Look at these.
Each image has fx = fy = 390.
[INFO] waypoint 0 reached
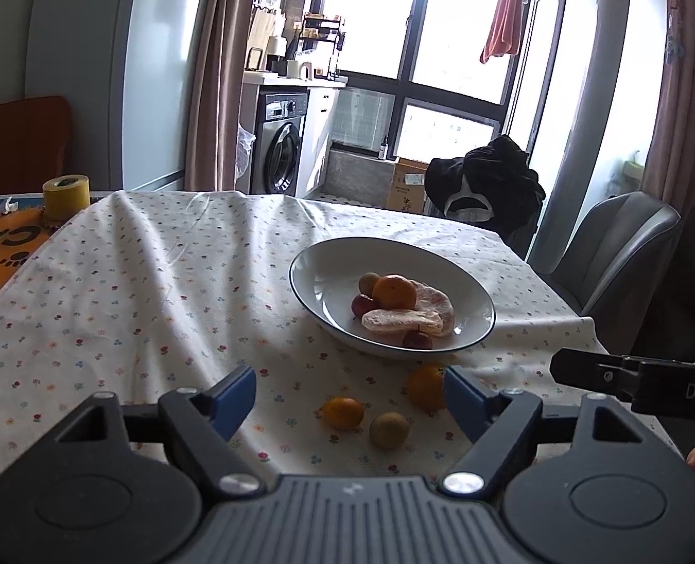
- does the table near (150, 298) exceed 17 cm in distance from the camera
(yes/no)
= yes
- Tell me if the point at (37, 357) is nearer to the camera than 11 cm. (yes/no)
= no
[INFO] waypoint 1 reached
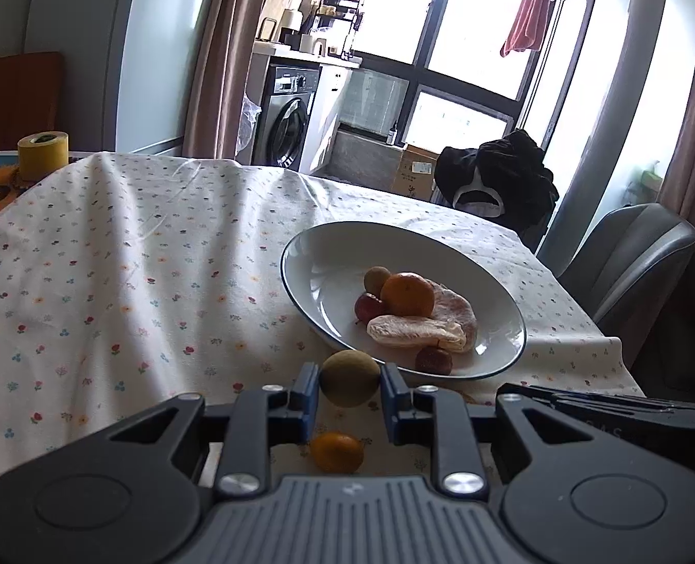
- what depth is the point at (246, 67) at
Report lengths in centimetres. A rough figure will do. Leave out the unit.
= 117
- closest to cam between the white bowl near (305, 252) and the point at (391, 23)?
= white bowl near (305, 252)
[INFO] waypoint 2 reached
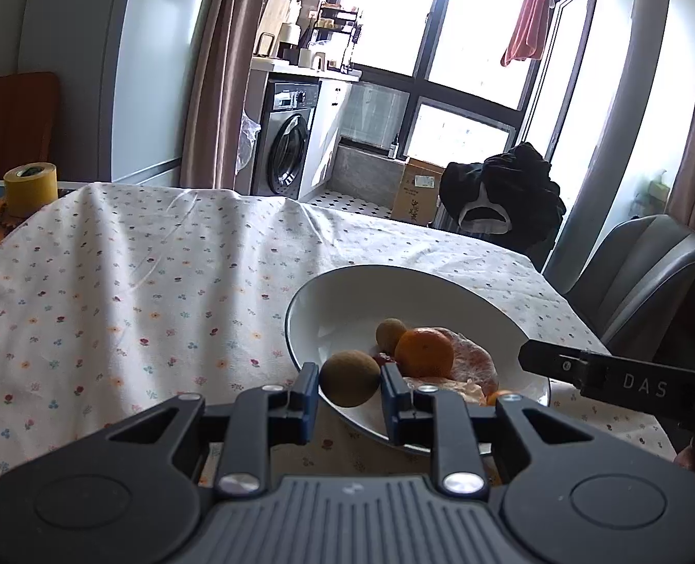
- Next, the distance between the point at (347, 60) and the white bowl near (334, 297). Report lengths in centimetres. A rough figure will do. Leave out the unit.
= 266
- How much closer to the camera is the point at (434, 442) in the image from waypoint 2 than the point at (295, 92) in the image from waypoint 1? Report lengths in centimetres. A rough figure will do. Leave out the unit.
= 170
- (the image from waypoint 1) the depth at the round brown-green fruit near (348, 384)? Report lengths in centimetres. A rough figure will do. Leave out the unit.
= 14
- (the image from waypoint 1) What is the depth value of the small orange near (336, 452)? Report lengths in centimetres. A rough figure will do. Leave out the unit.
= 19
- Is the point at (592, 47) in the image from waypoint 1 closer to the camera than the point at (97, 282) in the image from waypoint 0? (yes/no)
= no
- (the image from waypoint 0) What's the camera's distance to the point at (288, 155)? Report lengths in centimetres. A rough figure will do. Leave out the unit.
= 206
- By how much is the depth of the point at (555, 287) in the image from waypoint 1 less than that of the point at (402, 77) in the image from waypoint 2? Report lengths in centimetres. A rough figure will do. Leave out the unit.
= 206
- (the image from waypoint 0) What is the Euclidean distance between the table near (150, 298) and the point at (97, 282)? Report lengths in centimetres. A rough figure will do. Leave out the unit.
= 8
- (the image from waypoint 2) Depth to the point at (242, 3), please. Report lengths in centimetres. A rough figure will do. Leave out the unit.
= 96
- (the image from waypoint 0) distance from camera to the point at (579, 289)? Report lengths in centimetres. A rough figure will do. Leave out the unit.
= 119
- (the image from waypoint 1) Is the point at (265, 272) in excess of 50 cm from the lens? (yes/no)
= no
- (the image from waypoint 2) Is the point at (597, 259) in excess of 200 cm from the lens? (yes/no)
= no
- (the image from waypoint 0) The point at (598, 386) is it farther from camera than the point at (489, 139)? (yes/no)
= no
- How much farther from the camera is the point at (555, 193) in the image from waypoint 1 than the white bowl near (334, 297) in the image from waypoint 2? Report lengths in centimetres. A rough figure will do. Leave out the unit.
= 90
